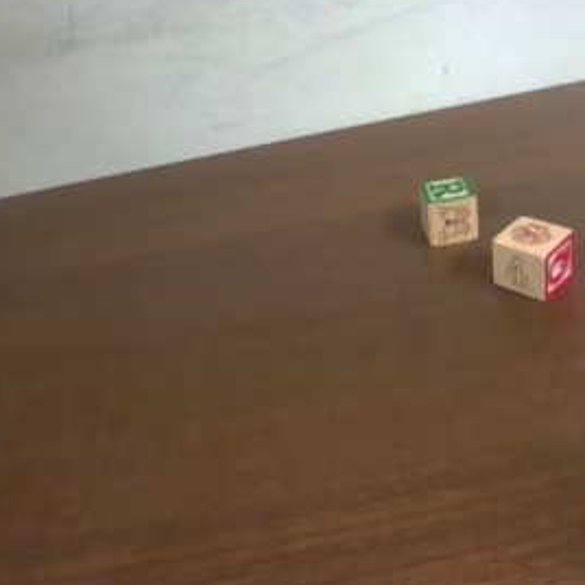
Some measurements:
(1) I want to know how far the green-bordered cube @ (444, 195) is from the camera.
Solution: 42.6 cm
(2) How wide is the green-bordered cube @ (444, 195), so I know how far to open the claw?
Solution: 3.4 cm
